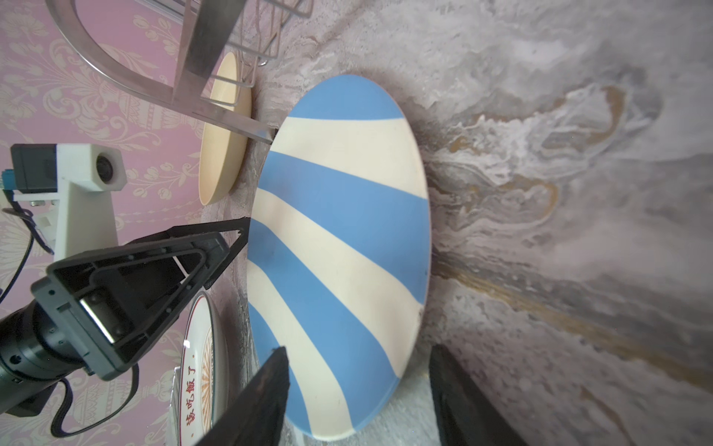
Please identify which of the rack @ 221,28 and the striped plate @ 340,239 is closest to the gripper fingertips.
=> The striped plate
